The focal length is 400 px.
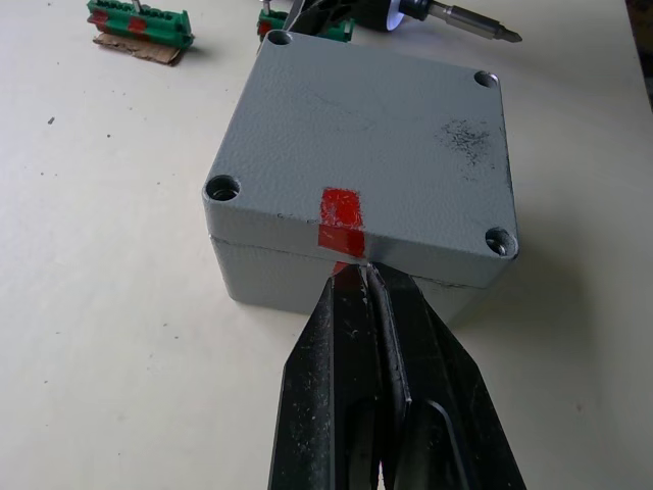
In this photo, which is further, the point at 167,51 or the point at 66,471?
the point at 167,51

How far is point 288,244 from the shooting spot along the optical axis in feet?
0.34

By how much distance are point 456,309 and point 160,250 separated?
10.5 cm

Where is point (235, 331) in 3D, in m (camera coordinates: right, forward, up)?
(-0.031, 0.136, -0.030)

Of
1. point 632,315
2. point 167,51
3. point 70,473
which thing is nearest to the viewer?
point 70,473

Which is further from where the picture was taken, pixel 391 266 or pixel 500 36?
pixel 500 36

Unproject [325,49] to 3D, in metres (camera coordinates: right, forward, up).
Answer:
(0.000, 0.127, 0.061)

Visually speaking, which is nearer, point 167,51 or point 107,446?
point 107,446

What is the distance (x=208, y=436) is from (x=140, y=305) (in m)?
0.05

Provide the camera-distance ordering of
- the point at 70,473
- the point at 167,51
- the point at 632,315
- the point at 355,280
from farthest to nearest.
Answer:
the point at 167,51 → the point at 632,315 → the point at 70,473 → the point at 355,280

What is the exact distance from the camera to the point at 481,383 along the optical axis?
0.07m

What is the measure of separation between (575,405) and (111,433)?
14.9 cm

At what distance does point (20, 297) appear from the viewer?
13.3 centimetres

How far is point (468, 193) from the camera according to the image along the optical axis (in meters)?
0.10

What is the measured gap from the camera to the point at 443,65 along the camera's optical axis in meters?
0.13

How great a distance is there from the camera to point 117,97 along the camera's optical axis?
184 millimetres

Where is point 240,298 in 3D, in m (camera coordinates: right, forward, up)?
(-0.030, 0.137, -0.019)

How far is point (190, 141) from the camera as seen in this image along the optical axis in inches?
6.95

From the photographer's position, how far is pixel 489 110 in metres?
0.12

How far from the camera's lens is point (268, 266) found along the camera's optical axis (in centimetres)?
11.5

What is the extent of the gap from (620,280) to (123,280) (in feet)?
0.63

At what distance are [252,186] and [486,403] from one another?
0.07m

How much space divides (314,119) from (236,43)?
13.4 cm
